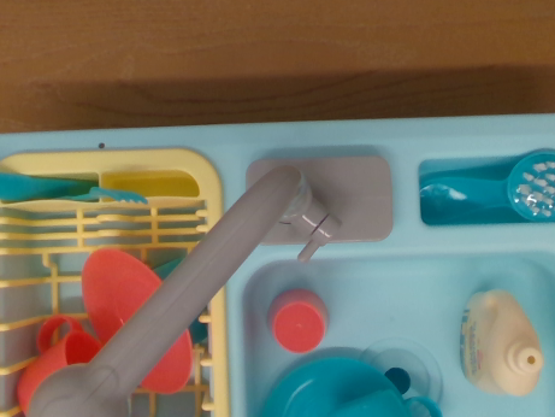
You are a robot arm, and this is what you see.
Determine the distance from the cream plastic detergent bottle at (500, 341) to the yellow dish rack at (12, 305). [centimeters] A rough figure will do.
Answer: 28 centimeters
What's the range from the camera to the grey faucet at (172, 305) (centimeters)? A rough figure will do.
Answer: 26 centimeters
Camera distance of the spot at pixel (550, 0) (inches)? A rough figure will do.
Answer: 21 inches
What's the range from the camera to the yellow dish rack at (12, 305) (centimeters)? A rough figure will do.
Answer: 44 centimeters
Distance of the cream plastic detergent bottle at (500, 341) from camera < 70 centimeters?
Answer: Yes
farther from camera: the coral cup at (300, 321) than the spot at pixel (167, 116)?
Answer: No
